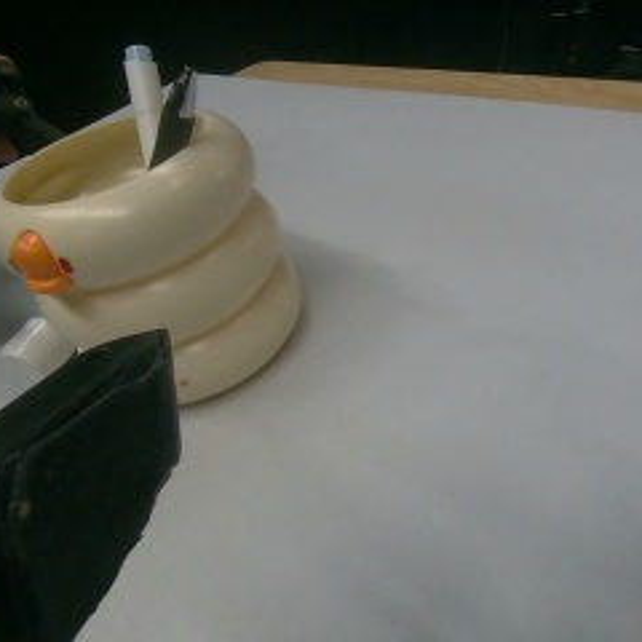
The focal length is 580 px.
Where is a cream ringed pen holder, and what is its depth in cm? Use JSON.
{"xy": [143, 250], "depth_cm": 19.6}
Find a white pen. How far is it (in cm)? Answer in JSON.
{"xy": [143, 78], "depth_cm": 23.6}
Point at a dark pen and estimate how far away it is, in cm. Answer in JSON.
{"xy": [175, 127], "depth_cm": 20.1}
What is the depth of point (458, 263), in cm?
29.1
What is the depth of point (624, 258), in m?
0.269
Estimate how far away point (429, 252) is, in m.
0.304
